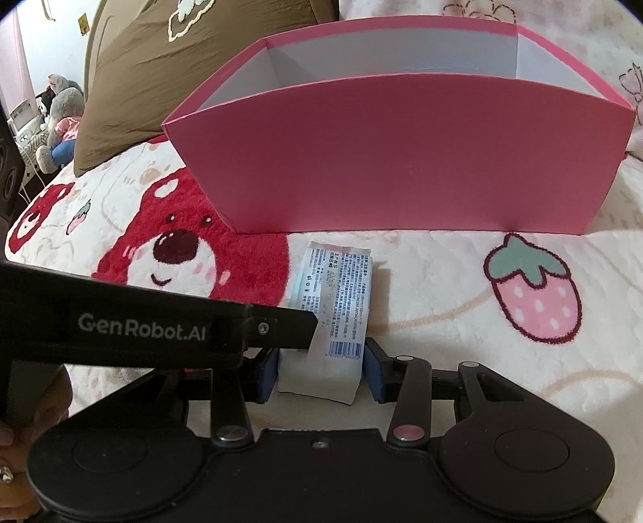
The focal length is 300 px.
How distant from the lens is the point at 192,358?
0.071m

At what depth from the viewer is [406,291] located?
0.170 m

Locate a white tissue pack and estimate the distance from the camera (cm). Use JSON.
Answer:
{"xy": [338, 298], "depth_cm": 13.3}

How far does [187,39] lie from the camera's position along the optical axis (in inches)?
12.65

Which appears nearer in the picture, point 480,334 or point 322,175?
point 480,334

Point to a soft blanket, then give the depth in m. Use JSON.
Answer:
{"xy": [442, 282], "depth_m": 0.167}

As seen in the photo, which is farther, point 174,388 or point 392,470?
point 174,388

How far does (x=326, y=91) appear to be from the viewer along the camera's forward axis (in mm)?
120

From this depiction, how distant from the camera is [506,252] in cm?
16.5

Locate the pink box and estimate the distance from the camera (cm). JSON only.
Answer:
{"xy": [402, 161], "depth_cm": 14.8}

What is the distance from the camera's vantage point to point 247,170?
0.565 feet

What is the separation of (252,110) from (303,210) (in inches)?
3.05

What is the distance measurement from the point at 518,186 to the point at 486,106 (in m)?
0.057

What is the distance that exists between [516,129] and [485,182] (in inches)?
1.56

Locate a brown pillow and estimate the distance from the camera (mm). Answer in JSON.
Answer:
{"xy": [161, 81], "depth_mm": 364}

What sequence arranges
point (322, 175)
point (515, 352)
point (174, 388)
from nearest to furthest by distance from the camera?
1. point (174, 388)
2. point (515, 352)
3. point (322, 175)

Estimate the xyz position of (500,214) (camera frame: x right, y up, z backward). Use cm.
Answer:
(11.4, 4.1, -16.3)

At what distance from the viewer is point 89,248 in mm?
285

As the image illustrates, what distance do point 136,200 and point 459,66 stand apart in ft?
1.341

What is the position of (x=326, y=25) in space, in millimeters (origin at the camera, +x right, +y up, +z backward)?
(6, 259, -225)

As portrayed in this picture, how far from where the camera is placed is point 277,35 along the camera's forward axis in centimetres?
24.0
